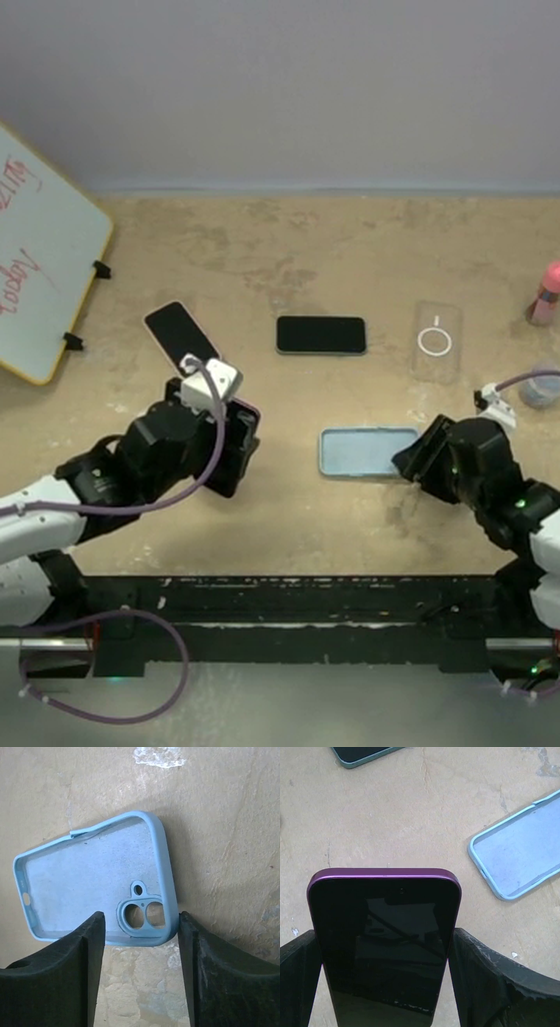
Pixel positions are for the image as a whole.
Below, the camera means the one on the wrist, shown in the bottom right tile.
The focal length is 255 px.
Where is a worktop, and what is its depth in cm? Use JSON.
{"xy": [394, 818], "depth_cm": 26.8}
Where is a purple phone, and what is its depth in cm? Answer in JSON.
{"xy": [384, 942], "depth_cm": 13.1}
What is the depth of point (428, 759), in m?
0.29
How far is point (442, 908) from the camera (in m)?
0.12
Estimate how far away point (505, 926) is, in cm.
25.4
